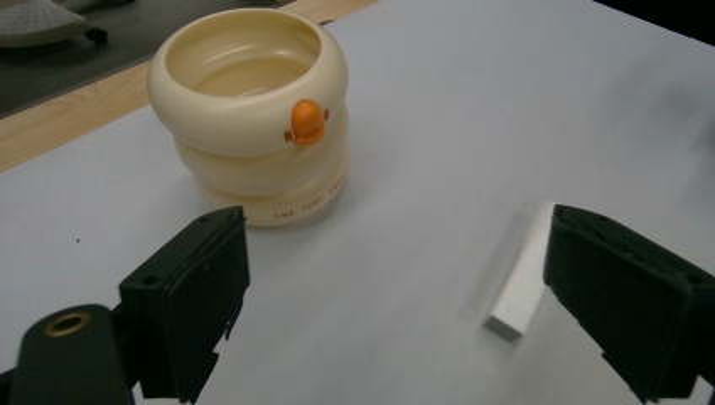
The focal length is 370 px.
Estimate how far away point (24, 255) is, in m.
0.226
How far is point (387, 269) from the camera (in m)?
0.226
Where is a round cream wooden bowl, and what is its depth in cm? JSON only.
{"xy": [248, 68], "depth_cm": 22.8}
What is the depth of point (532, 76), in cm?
34.2
